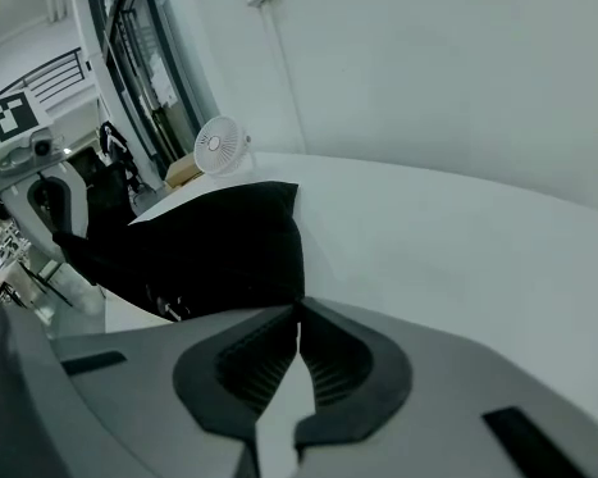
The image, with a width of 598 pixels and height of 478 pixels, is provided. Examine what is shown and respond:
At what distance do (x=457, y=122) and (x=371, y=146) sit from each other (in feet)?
0.709

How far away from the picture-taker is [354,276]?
22.0 centimetres

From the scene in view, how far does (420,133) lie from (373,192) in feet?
0.711

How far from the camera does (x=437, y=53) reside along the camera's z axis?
0.703 feet

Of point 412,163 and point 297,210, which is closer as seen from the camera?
point 297,210

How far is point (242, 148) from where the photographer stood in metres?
0.412

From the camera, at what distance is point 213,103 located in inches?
45.74

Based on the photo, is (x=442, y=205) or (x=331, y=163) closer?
(x=442, y=205)

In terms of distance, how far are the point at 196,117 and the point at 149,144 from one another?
92.59 inches

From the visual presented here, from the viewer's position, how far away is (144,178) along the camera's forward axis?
313.0 centimetres

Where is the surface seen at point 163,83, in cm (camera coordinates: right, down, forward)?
(-136.7, -145.4, 128.9)

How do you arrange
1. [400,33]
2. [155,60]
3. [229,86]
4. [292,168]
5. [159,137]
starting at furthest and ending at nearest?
[159,137] → [155,60] → [229,86] → [292,168] → [400,33]

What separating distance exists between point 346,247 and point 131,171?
4369 millimetres

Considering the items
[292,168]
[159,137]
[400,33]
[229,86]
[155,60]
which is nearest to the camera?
[400,33]

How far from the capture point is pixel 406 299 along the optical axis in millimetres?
181

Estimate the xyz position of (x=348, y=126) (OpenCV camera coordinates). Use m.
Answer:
(0.133, -0.294, 0.444)

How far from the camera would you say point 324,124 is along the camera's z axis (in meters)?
0.485

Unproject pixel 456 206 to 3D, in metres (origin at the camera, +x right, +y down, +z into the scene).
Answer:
(0.233, -0.039, 0.235)

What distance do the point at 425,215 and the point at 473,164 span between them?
0.863ft

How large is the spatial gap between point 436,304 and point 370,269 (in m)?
0.079

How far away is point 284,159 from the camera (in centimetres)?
54.3

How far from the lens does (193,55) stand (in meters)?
0.904

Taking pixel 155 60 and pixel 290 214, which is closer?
pixel 290 214
